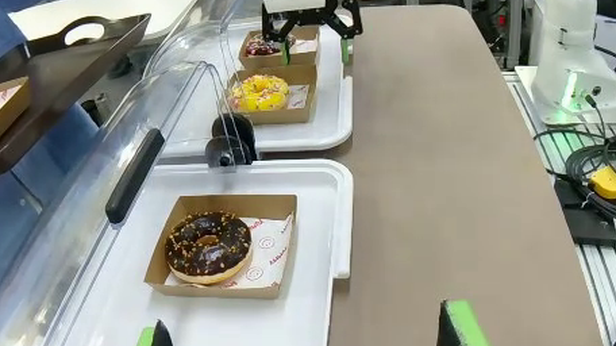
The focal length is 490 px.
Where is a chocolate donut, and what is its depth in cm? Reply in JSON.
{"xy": [210, 248], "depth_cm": 50.7}
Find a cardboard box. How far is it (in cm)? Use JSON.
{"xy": [266, 207], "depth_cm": 55.3}
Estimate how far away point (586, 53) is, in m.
0.777
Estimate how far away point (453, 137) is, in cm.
63.3
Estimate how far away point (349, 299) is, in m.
0.464
